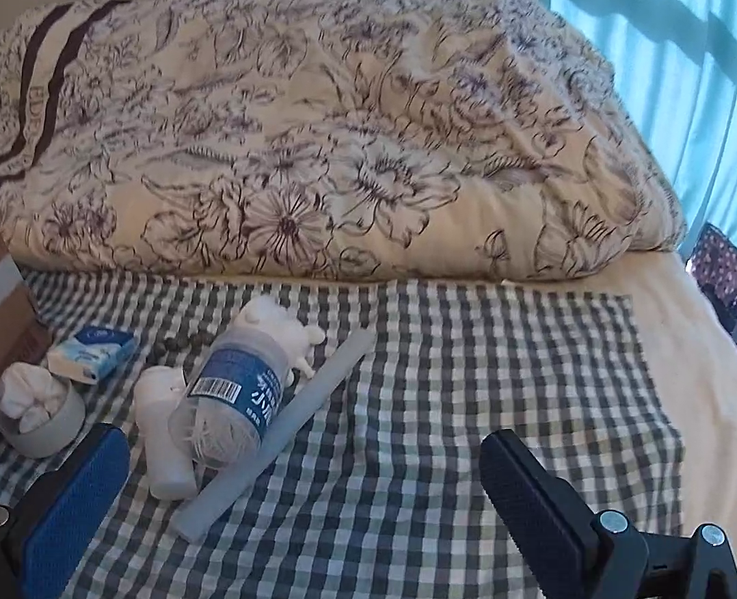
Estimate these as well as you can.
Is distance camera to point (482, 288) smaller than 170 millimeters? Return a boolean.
false
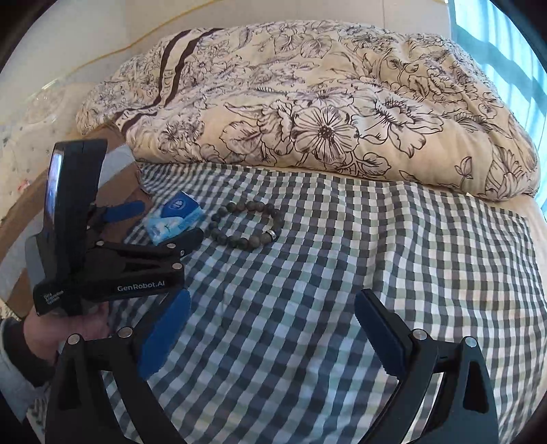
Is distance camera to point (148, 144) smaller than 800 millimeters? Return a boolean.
true
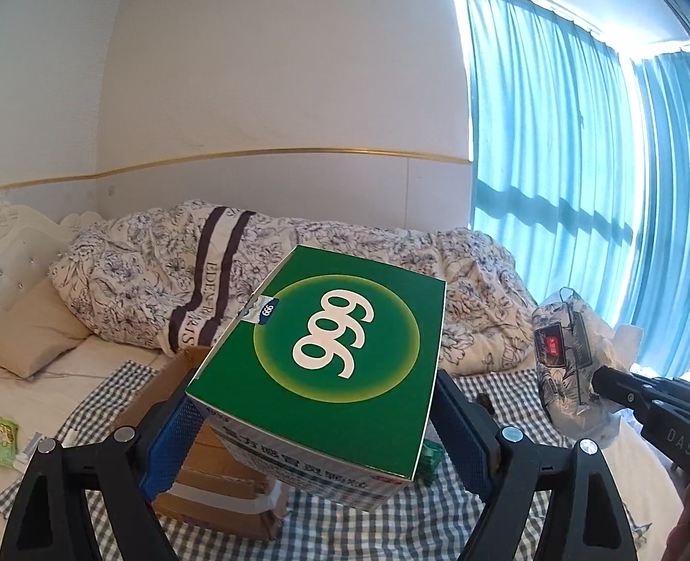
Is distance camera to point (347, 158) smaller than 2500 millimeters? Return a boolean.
true
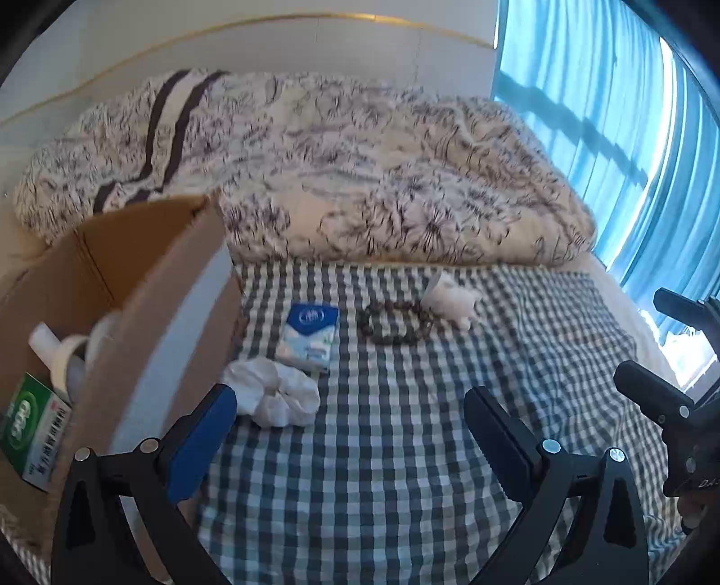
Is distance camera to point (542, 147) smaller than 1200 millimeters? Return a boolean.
true
